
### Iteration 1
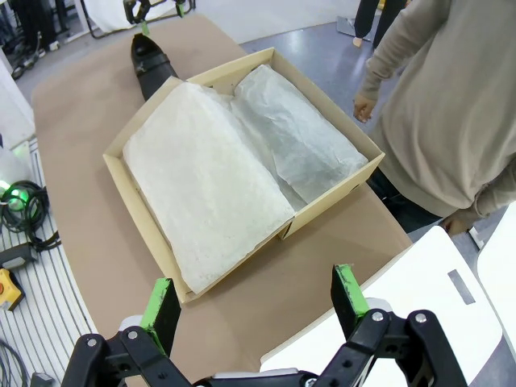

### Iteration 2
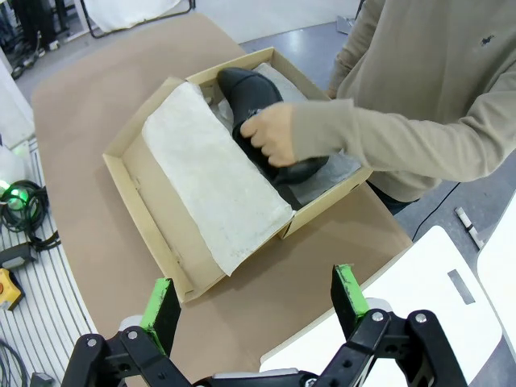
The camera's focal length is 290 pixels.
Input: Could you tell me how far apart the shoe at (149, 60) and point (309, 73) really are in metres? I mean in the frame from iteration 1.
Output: 1.728
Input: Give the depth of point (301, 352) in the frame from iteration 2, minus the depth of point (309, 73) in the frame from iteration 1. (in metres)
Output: -1.739
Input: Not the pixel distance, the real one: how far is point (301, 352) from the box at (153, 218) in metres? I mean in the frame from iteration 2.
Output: 0.353
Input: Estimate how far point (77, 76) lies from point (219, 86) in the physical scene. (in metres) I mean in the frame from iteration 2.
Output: 0.469
